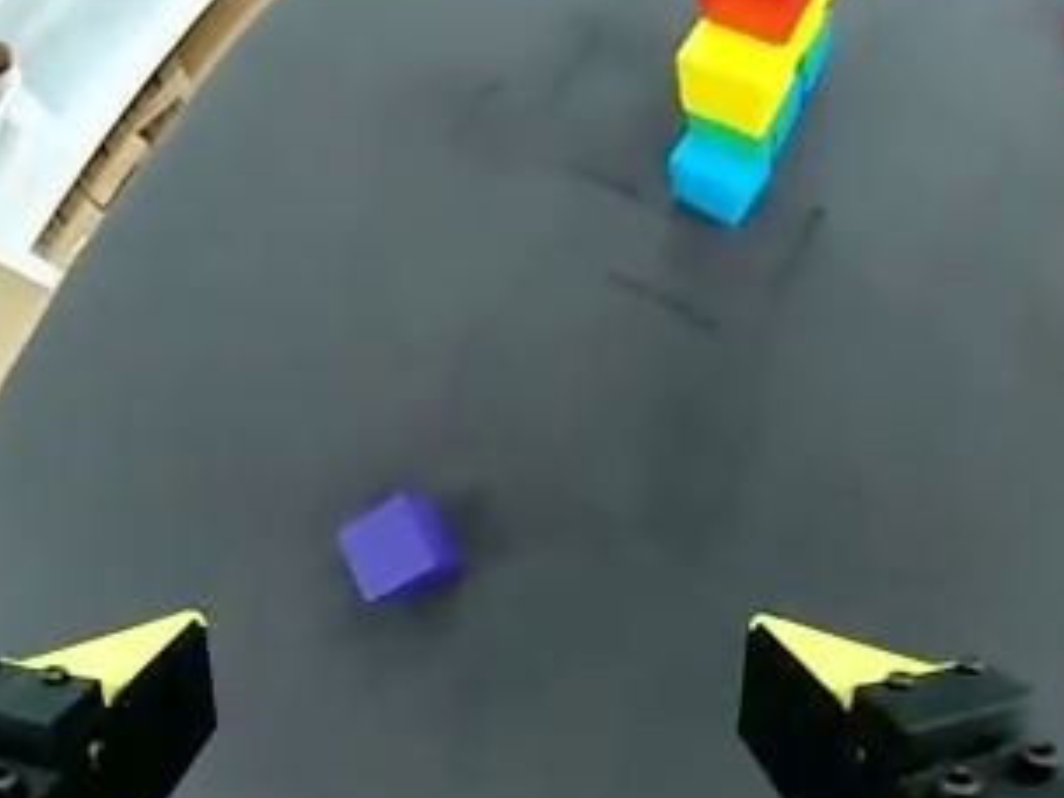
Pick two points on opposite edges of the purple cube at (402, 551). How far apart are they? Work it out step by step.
Actual span ≈ 3.5 cm
Opposite edges: (384, 502), (418, 594)
Span in pixels = √((418 - 384)² + (594 - 502)²) = 98 px
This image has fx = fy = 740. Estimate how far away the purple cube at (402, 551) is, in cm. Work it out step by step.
Distance = focal length · actual span / span in pixels = 740 · 3.5 / 98 = 26.4 cm
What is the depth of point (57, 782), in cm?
5.9
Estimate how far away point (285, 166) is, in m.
0.365
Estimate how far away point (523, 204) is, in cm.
31.4
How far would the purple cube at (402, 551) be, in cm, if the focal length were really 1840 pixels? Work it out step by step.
Distance = focal length · actual span / span in pixels = 1840 · 3.5 / 98 = 65.7 cm
